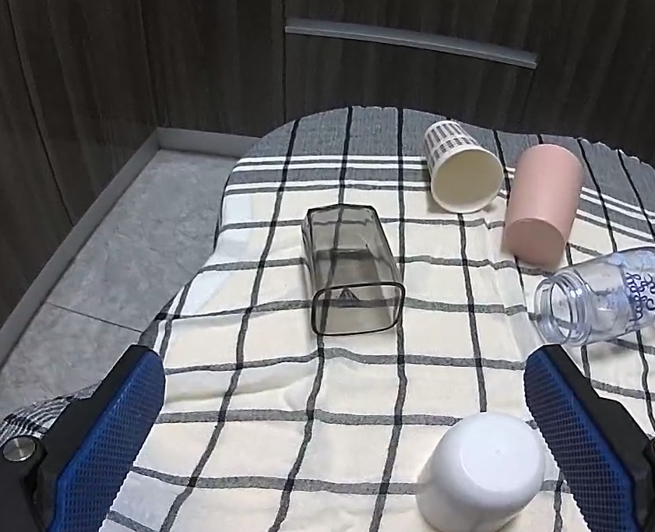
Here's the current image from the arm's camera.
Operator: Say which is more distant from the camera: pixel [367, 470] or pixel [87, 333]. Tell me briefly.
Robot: pixel [87, 333]
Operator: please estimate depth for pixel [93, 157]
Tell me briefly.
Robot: 101.9 cm from the camera.
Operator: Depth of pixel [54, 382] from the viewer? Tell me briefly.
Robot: About 83.3 cm from the camera.
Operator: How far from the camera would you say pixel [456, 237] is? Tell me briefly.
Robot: About 44.1 cm.
